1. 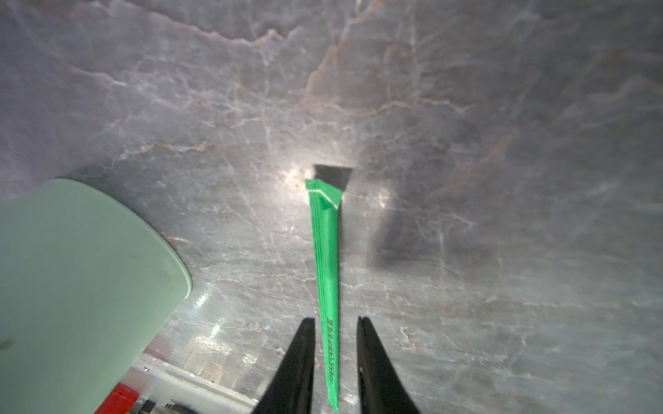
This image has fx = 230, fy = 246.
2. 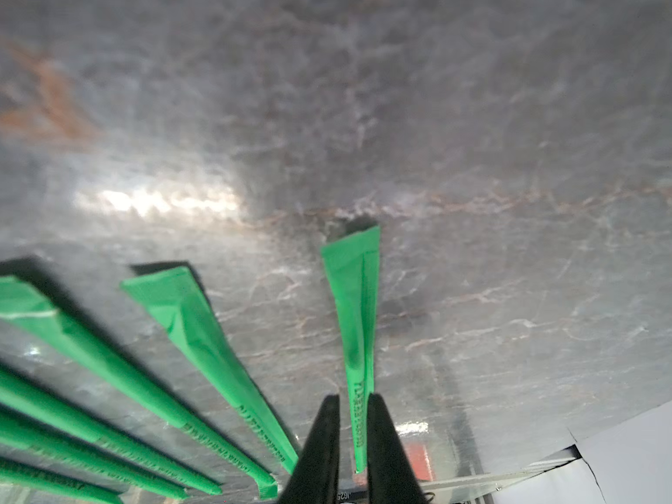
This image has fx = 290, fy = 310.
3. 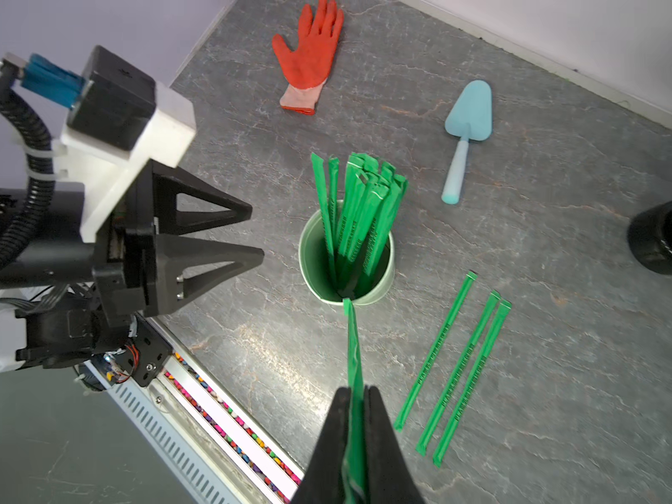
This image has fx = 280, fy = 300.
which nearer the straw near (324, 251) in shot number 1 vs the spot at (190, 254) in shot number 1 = straw near (324, 251) in shot number 1
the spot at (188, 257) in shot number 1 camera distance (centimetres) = 14.3
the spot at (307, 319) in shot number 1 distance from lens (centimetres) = 9.3
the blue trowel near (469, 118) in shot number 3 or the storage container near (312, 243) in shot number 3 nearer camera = storage container
